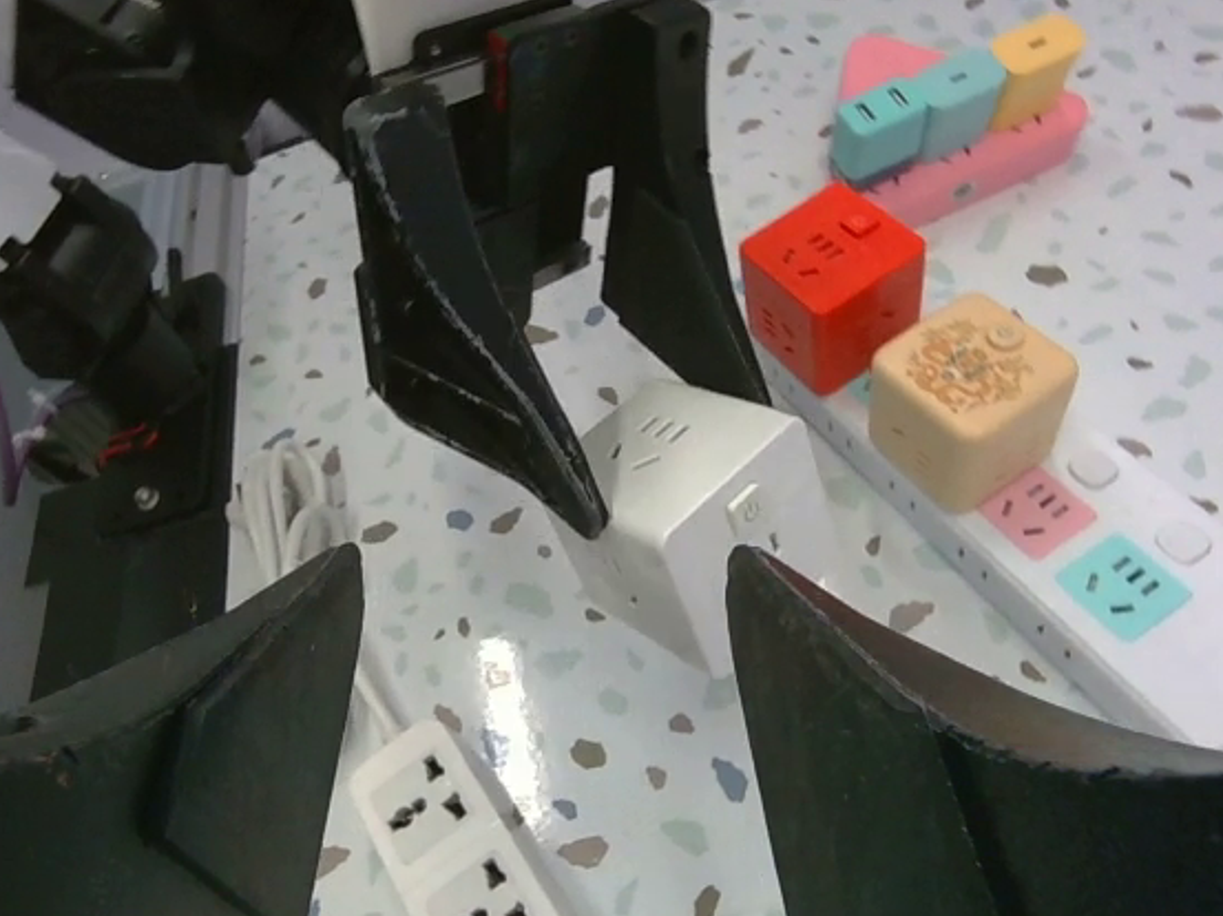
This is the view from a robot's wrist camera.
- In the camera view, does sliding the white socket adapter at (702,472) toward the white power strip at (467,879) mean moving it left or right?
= left
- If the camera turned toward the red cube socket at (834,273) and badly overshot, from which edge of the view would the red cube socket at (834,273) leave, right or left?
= left
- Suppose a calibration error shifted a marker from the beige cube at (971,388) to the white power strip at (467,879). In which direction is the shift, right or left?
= left
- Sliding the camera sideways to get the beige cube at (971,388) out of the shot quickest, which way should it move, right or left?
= left
